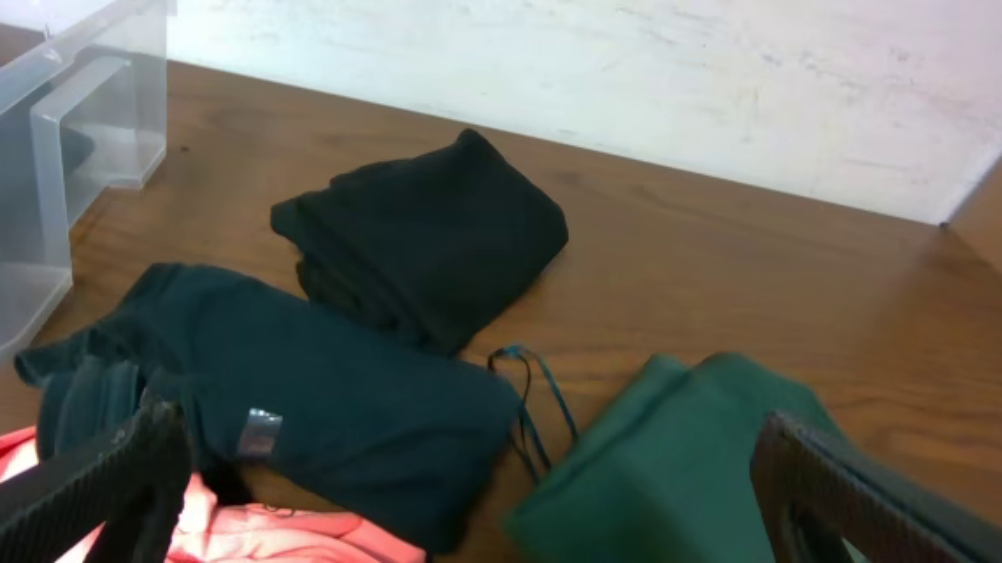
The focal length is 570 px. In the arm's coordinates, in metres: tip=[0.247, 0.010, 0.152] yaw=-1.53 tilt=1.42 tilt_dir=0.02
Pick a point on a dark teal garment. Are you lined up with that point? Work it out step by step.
Dark teal garment: at (320, 390)
Where the gripper would land, going straight down: below the image
Error right in the image ~ -0.048 m
Error up in the image ~ 0.108 m
Image right, in the arm's axes = (cos(yaw), sin(yaw)) = (cos(-1.53), sin(-1.53)) = (0.041, -0.999)
Image up, in the arm's axes = (-sin(yaw), cos(yaw)) = (0.999, 0.041)
Move = error right * image right + error up * image up = -0.048 * (0.041, -0.999) + 0.108 * (0.999, 0.041) = (0.106, 0.052) m
Goal = tip + move = (0.247, 0.010) + (0.106, 0.052) = (0.353, 0.062) m
Length of the move = sqrt(0.106**2 + 0.052**2) = 0.118 m
Lined up (within 0.02 m)? 0.118 >= 0.02, so no
